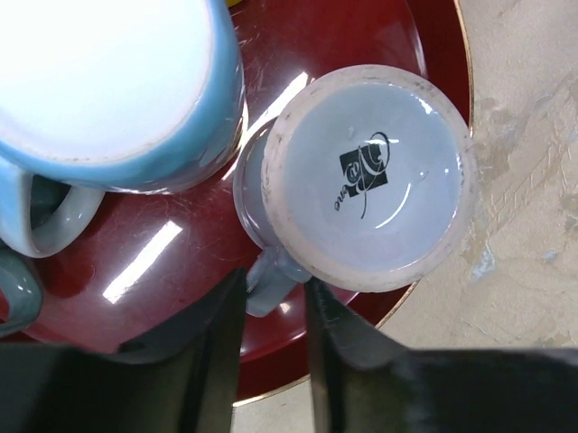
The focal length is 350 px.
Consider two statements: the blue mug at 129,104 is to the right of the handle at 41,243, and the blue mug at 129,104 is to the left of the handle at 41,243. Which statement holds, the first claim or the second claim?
the first claim
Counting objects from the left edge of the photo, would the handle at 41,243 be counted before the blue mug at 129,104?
yes
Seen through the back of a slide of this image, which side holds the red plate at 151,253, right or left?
right
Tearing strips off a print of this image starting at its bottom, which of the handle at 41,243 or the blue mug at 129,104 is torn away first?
the handle
